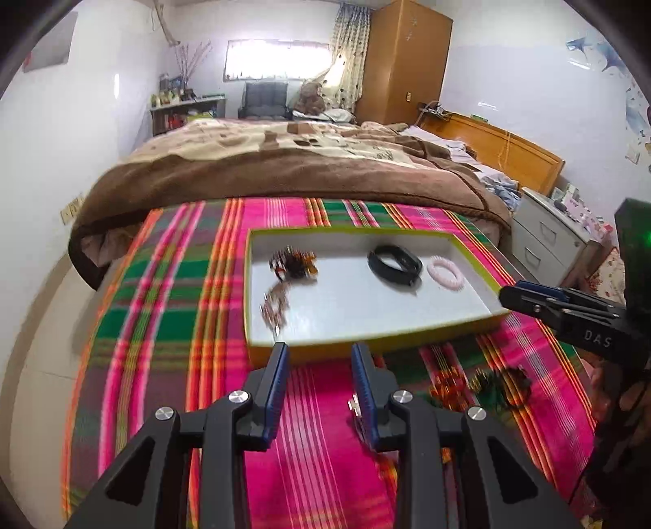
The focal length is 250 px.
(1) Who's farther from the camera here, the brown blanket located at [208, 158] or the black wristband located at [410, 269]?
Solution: The brown blanket
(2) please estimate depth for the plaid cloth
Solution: Around 18.1 centimetres
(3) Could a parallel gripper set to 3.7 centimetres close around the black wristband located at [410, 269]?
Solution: No
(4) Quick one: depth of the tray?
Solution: Around 24.1 centimetres
